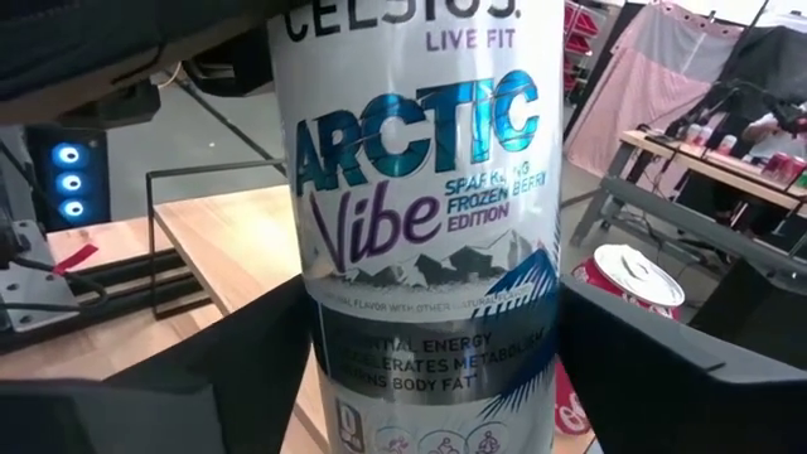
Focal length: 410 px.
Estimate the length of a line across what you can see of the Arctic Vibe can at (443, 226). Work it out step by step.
Physical size ≈ 5.4 cm
Edges: (298, 226), (557, 226)
Apparent size = 557 - 298 = 259 px
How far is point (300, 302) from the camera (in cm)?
9.3
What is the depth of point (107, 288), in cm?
46.1
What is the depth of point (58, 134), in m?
1.505
